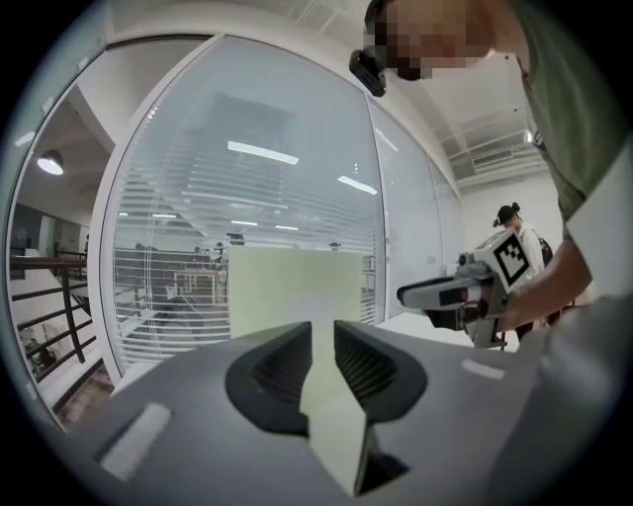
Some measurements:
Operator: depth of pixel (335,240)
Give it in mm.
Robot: 566 mm.
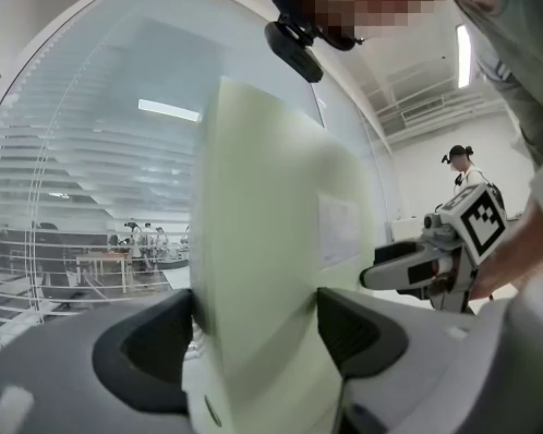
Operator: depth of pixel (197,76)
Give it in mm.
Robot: 332 mm.
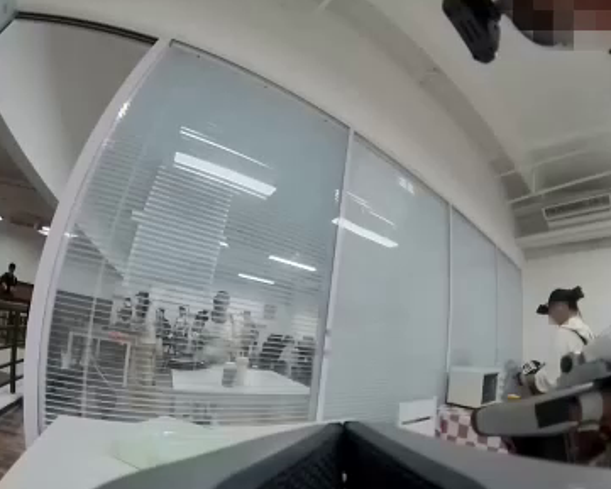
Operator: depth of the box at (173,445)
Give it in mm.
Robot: 474 mm.
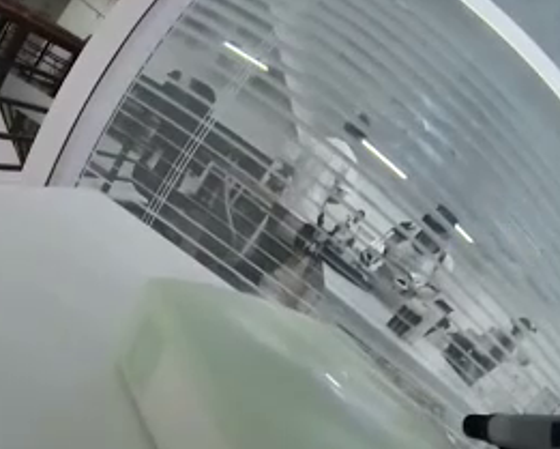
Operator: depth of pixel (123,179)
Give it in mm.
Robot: 451 mm.
